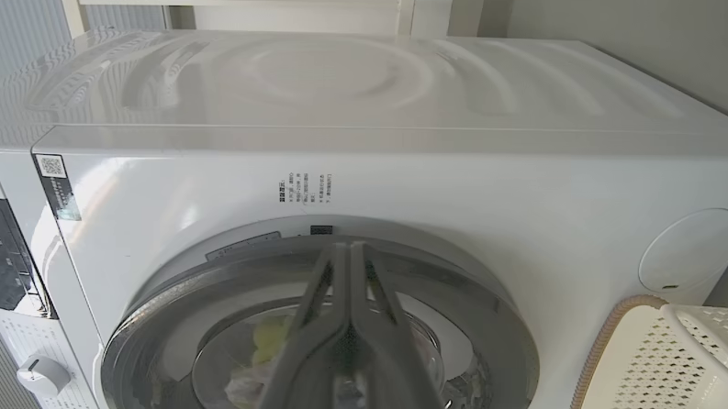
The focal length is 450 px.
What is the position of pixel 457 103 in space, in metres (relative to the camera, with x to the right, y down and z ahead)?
(0.085, -0.093, 0.414)

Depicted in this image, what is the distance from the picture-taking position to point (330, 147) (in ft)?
1.14

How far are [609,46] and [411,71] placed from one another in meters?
0.34

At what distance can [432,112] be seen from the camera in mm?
397

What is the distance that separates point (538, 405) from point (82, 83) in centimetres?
63.9

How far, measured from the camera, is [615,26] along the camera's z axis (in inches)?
24.43

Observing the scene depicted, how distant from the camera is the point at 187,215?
36.6cm

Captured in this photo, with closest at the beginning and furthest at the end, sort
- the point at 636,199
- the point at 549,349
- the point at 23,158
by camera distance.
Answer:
the point at 23,158 → the point at 636,199 → the point at 549,349

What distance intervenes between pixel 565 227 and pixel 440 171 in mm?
136

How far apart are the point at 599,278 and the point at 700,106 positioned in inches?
7.48

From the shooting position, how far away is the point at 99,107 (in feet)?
1.22

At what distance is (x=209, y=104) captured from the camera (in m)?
0.39

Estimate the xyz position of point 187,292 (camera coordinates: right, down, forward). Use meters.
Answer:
(-0.145, 0.073, 0.365)

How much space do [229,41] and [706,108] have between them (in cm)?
50.2

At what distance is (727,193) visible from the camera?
15.89 inches

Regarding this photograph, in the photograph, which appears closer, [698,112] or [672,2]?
[698,112]

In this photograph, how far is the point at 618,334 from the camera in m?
0.50

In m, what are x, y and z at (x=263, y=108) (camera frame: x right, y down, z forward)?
(-0.088, -0.084, 0.386)

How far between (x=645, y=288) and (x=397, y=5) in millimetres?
741

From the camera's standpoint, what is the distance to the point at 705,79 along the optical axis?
1.601ft

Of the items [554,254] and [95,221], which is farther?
[554,254]

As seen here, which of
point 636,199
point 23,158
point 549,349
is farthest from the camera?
point 549,349

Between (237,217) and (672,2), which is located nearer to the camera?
(237,217)
